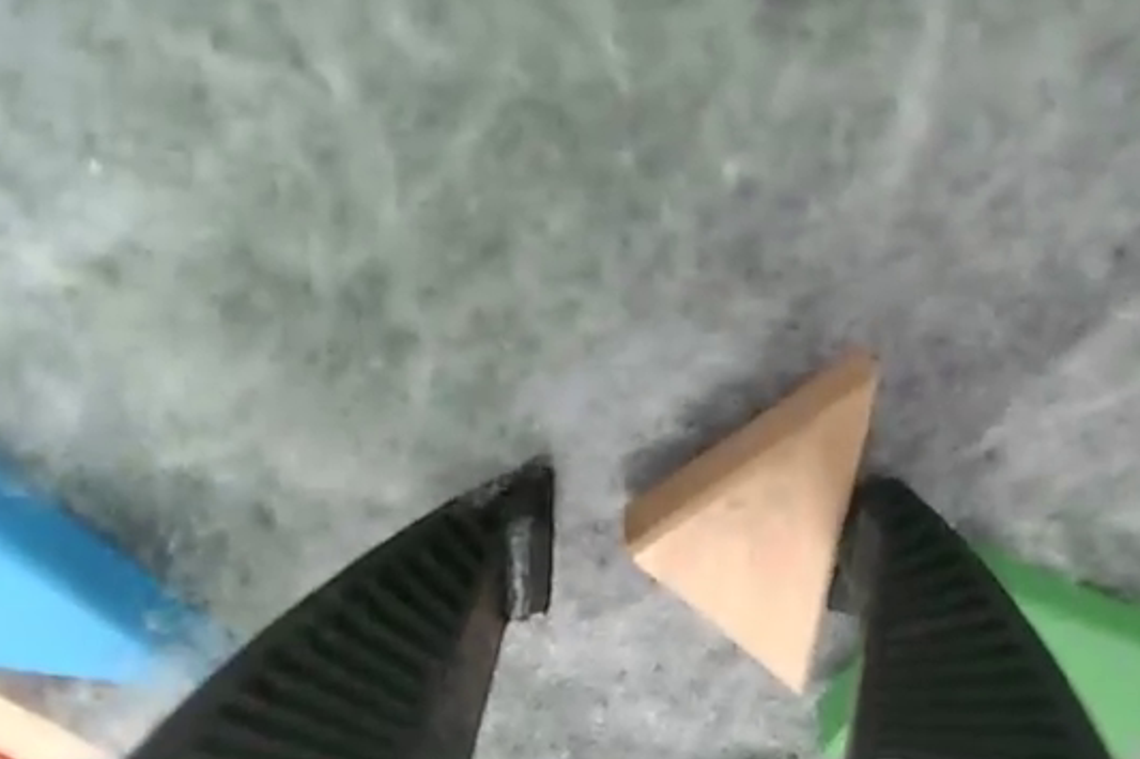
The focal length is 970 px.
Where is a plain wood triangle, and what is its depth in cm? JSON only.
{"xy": [760, 539], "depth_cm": 11.5}
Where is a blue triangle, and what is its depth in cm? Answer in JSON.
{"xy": [11, 580], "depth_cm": 11.3}
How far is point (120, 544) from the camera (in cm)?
11.8
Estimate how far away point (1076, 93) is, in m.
0.086
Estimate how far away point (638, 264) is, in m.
0.094
